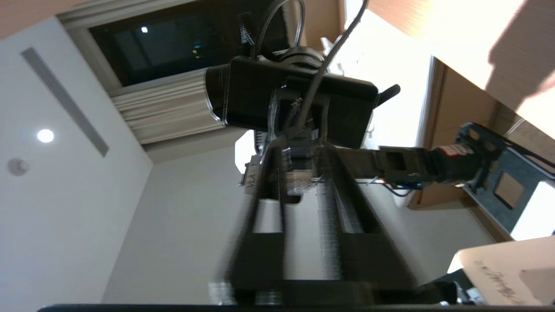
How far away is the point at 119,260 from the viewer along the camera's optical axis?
7.788 feet

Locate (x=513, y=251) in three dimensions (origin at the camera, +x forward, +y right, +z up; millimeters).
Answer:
(351, 302, -121)

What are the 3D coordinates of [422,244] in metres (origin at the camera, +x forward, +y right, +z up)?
(1.870, 0.977, -0.592)

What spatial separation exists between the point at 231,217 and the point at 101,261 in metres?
1.10

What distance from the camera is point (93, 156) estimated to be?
2.48 meters

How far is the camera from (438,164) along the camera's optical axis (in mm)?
595

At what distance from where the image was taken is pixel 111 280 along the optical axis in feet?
7.36

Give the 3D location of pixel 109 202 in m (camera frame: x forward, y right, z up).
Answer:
(2.524, -1.525, -0.413)

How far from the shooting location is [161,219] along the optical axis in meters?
2.62

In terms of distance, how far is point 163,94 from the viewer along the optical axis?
2.96 m

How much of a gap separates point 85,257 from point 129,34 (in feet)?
6.82

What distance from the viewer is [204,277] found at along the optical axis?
81.94 inches

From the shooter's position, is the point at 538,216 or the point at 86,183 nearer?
the point at 538,216

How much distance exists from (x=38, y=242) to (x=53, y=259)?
163 millimetres

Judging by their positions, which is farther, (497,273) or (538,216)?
(538,216)

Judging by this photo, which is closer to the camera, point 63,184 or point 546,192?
point 546,192

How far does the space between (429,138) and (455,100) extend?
8.28 inches

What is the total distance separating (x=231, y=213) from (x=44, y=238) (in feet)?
4.32

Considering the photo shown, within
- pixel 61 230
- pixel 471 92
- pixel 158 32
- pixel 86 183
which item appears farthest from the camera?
pixel 158 32

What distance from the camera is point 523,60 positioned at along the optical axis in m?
0.43

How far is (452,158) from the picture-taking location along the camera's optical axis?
0.58 meters

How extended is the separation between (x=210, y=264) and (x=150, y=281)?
1.589 feet

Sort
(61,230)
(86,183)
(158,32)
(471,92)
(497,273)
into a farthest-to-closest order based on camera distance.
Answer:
(158,32)
(86,183)
(61,230)
(471,92)
(497,273)
